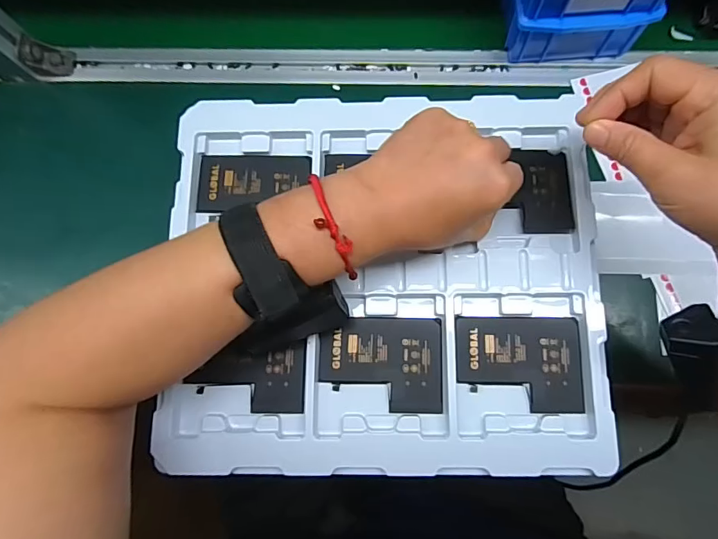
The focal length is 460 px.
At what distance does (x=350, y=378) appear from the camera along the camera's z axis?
1.091ft

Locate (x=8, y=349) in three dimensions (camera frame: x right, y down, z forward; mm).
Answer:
(-174, 40, 238)

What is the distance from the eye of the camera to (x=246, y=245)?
0.820ft

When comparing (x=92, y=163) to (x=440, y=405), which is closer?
(x=440, y=405)

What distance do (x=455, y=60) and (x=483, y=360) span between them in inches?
13.04

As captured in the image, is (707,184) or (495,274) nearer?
(707,184)

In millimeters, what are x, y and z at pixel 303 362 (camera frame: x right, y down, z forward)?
(-39, 67, 331)

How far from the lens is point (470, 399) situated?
32.3 centimetres

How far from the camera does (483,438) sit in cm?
31.3

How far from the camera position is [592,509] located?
3.367 feet

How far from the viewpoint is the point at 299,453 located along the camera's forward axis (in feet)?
1.035

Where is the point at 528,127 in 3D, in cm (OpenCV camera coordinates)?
(13.4, -11.2, 35.2)

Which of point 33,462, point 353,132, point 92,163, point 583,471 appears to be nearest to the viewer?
point 33,462

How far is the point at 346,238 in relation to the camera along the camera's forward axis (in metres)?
0.259

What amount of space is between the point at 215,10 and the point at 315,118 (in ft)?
1.890

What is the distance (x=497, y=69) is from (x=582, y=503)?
1.012 m

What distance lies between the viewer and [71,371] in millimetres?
228

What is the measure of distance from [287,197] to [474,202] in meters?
0.109

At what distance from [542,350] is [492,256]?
7.7cm

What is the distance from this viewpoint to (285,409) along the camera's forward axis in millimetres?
329

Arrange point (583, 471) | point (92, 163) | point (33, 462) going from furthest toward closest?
point (92, 163) → point (583, 471) → point (33, 462)

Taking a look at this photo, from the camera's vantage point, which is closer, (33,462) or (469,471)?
(33,462)

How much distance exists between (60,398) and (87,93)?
39.8 cm
